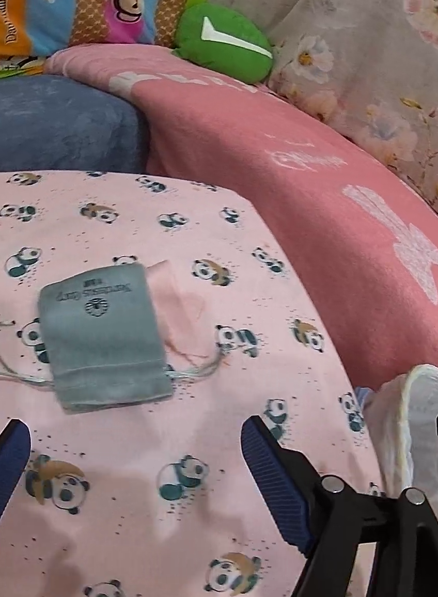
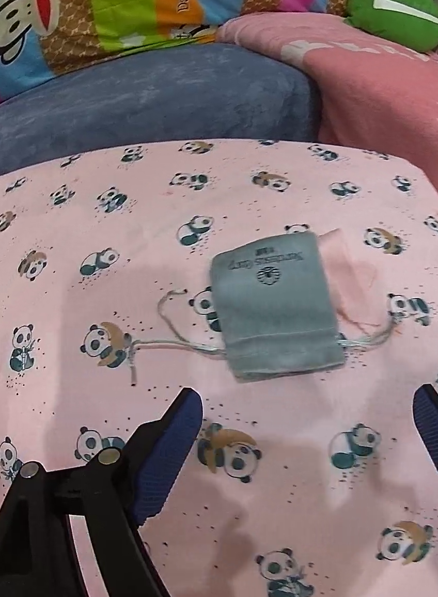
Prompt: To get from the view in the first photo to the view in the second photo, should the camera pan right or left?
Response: left

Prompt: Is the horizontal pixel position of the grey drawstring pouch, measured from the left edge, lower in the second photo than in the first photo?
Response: no

